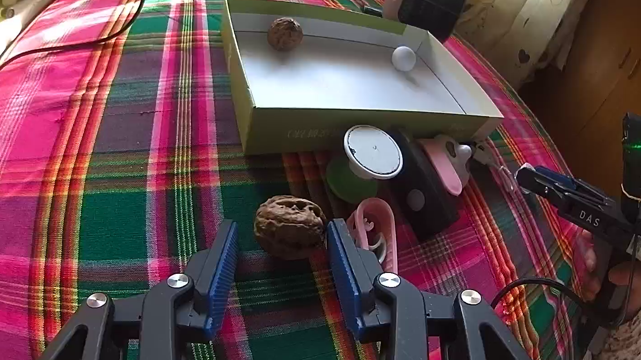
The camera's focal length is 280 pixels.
Q1. I'd like to know the width of the walnut near x=287, y=223.
A1. 3.0cm

Q2. Which one is closer to the lens, the white ball near x=403, y=57 or the walnut near x=287, y=223, in this image?
A2. The walnut

Q3. How far away from the viewer does the white round lid sit?
A3. 13.6cm

Q4. Depth to the box near x=282, y=116, please.
A4. 13.5cm

